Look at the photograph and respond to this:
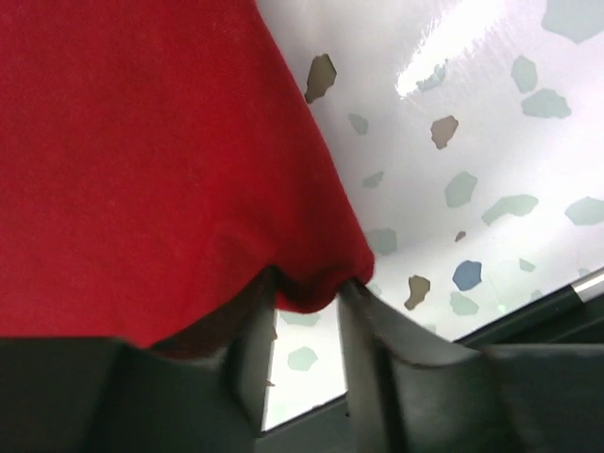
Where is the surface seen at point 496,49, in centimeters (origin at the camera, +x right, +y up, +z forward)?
(5.6, 5.5, 10.9)

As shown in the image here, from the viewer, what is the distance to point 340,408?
0.207 meters

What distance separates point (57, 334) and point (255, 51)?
174 mm

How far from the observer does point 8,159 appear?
13.7 cm

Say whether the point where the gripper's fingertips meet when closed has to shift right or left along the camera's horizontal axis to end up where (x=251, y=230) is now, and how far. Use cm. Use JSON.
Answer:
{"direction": "left", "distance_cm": 2.1}

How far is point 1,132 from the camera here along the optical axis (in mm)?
131

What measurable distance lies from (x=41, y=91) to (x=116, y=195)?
0.136 feet

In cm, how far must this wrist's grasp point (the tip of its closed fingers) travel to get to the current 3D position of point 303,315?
3.1

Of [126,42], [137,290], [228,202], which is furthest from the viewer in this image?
[137,290]

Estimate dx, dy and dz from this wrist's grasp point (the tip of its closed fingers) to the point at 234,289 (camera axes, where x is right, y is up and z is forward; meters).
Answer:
(-0.031, -0.006, 0.009)

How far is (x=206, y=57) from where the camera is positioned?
112 millimetres

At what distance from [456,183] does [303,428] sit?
6.74 inches

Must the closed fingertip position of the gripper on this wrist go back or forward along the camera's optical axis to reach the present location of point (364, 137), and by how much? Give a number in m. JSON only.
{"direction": "back", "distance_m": 0.023}

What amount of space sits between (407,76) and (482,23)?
0.025m

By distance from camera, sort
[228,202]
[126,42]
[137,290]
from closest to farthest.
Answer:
[126,42] → [228,202] → [137,290]

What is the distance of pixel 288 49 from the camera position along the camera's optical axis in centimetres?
11.3

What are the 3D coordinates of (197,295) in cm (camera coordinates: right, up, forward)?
(-5.0, -2.8, 16.5)

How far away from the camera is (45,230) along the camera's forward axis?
0.506 feet

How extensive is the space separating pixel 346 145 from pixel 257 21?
0.155ft

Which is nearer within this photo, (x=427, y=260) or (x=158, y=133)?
(x=158, y=133)

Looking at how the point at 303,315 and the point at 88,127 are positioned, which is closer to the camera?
the point at 88,127

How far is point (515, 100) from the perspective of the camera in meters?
0.117

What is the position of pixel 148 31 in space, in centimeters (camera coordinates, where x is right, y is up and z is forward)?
(-4.8, 6.0, 11.0)

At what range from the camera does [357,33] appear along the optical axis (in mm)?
110

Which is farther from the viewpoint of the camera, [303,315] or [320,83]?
[303,315]

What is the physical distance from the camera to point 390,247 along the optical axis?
0.150 metres
